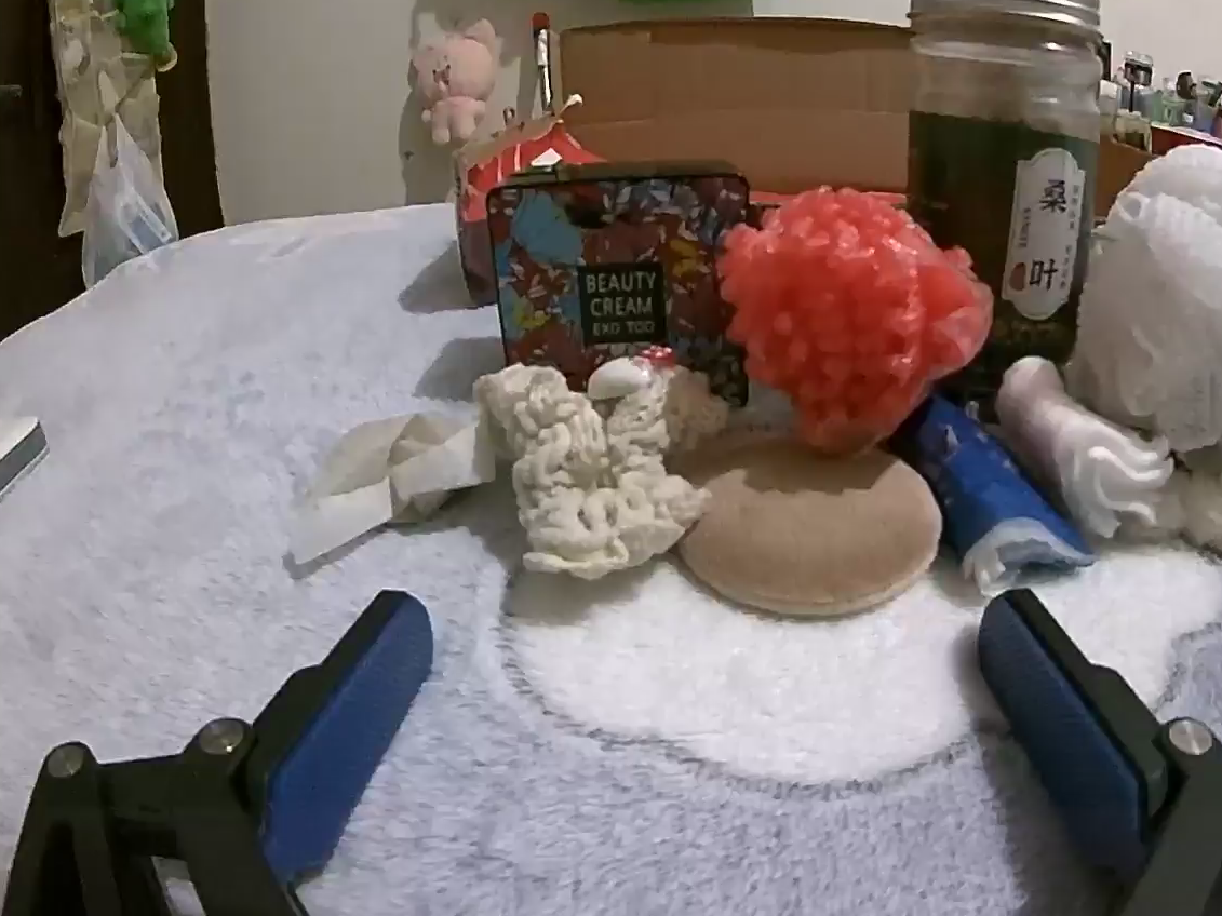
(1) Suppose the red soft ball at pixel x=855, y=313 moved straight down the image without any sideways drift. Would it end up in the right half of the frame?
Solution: yes
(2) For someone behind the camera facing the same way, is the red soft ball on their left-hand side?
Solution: no
